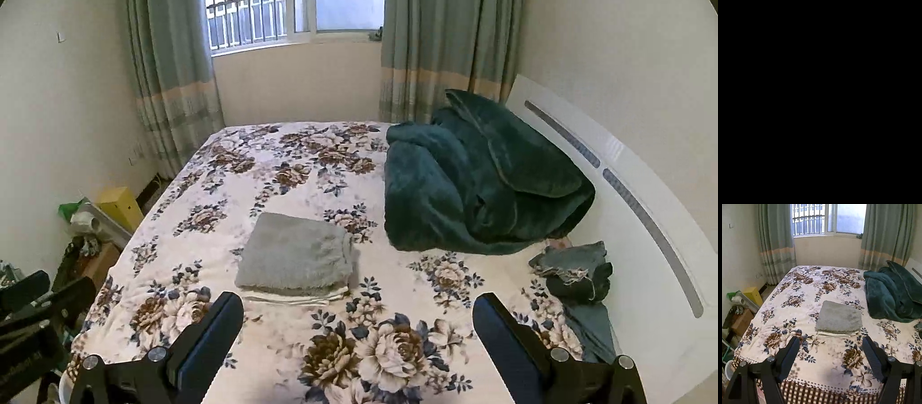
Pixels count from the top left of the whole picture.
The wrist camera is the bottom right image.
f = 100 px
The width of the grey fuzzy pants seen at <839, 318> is 29.9 centimetres.
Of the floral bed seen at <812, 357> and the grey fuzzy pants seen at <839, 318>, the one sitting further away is the grey fuzzy pants.
